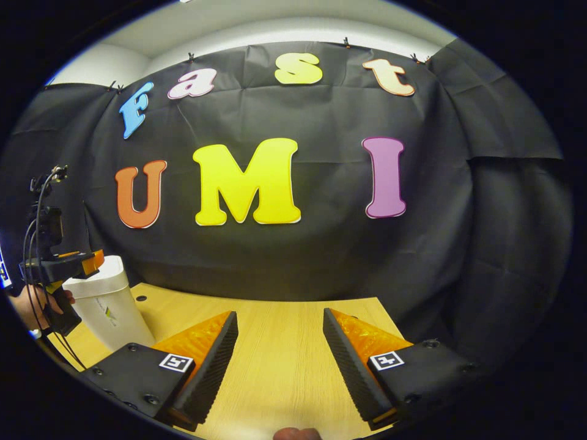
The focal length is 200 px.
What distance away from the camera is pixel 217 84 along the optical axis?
56.2cm

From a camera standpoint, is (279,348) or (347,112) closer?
(279,348)

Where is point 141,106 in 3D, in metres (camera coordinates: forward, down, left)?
(0.527, -0.608, 0.675)

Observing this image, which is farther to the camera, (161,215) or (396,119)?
(161,215)

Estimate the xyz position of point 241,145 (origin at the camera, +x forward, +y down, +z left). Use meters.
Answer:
(0.584, -0.282, 0.166)

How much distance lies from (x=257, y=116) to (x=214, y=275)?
0.666 m

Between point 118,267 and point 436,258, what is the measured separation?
1018 millimetres

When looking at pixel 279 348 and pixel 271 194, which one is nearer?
pixel 279 348

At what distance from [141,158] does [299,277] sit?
2.696ft

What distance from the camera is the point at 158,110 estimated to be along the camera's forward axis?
1.791 feet

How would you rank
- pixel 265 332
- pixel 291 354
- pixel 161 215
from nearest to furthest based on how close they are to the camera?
pixel 291 354 < pixel 265 332 < pixel 161 215

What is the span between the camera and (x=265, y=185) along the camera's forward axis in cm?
59.1

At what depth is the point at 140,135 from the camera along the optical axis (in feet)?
1.826

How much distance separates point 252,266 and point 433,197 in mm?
701

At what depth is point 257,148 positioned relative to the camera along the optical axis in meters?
0.581

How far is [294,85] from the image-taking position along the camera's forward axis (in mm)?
560

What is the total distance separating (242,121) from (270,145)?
153mm

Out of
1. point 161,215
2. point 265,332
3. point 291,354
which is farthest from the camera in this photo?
point 161,215

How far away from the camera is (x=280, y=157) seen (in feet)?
1.903

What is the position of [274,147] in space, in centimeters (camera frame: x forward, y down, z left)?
(57.8, -26.1, 5.6)

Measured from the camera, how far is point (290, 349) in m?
0.426

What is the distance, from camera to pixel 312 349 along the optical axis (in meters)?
0.421

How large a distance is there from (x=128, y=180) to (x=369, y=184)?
93.1cm
